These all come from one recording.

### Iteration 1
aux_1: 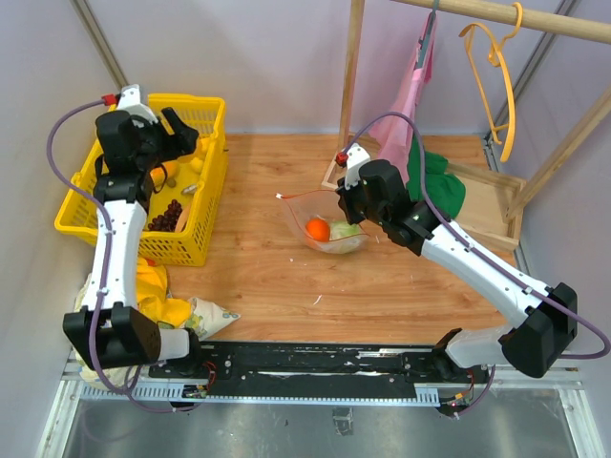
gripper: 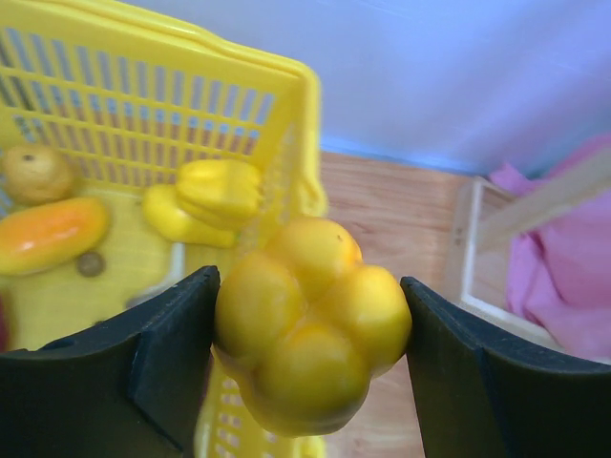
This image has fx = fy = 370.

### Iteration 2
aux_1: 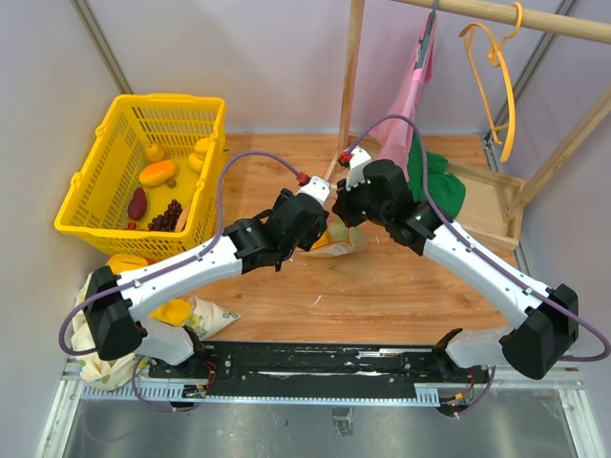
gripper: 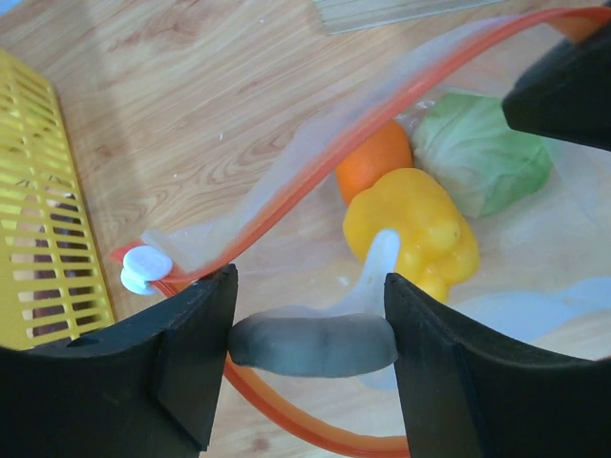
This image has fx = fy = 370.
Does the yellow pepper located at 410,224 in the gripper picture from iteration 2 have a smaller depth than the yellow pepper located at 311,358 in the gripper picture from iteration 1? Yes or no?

No

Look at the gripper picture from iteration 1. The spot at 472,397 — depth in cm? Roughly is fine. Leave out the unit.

8

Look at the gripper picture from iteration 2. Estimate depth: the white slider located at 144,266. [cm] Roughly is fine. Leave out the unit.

13

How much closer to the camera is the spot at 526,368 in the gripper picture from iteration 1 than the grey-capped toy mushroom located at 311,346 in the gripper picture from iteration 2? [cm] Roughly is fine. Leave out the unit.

5

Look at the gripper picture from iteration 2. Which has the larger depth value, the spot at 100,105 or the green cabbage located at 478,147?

spot at 100,105

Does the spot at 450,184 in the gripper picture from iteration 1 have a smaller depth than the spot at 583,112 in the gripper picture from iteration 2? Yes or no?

No

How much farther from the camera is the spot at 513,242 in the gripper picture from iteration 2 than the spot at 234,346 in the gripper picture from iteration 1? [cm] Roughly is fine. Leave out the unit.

19

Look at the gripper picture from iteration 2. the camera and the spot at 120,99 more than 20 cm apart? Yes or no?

Yes

